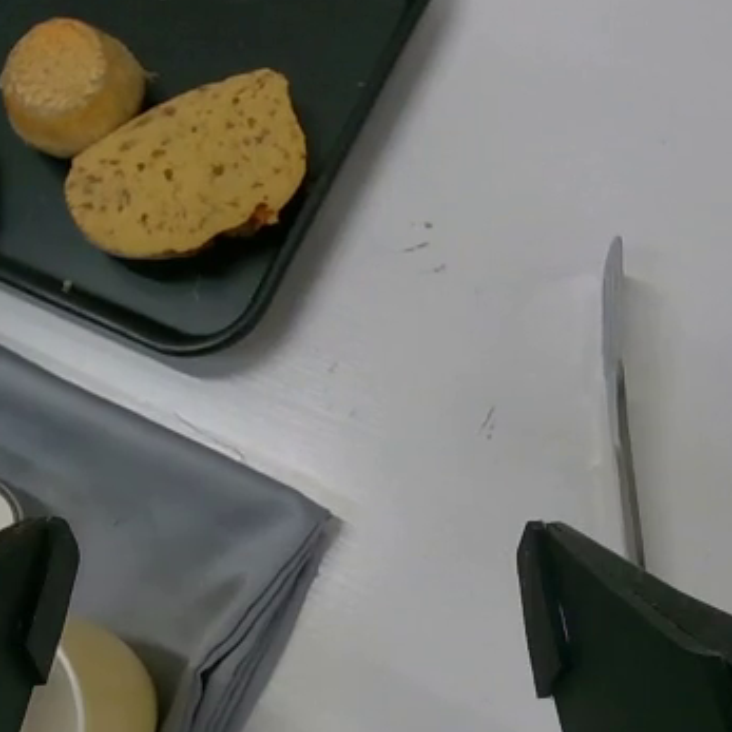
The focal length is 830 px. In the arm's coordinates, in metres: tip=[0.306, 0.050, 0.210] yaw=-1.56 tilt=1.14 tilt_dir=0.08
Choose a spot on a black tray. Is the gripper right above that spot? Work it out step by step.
Black tray: at (321, 7)
Where the gripper would land: (382, 607)
Gap right in the image: about -0.027 m
Gap up in the image: about 0.291 m
Image right, in the arm's axes = (cos(yaw), sin(yaw)) = (cos(-1.56), sin(-1.56)) = (0.011, -1.000)
Image up, in the arm's axes = (-sin(yaw), cos(yaw)) = (1.000, 0.011)
Move = gap right * image right + gap up * image up = -0.027 * (0.011, -1.000) + 0.291 * (1.000, 0.011) = (0.291, 0.030) m
Target = tip + move = (0.306, 0.050) + (0.291, 0.030) = (0.597, 0.080) m
Length of the move = sqrt(0.291^2 + 0.030^2) = 0.293 m
Lined up (within 0.02 m)? 0.293 >= 0.02, so no
